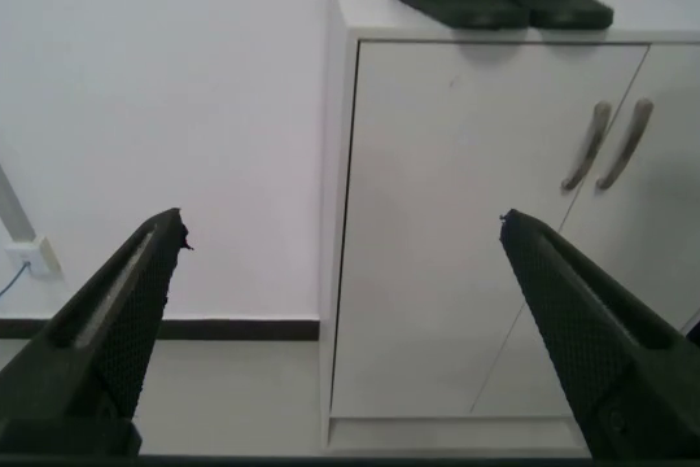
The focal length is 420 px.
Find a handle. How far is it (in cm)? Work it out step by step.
Location: (602, 116)
Endpoints: (570, 189), (608, 102)
Apparent size = sqrt((608 - 570)^2 + (189 - 102)^2) = 95 px
Physical size: about 8.2 cm
Depth = focal length * physical size / apparent size = 420 * 8.2 / 95 = 36.3 cm
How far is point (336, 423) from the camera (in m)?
0.797
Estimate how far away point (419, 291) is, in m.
0.496
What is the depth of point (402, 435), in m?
0.784
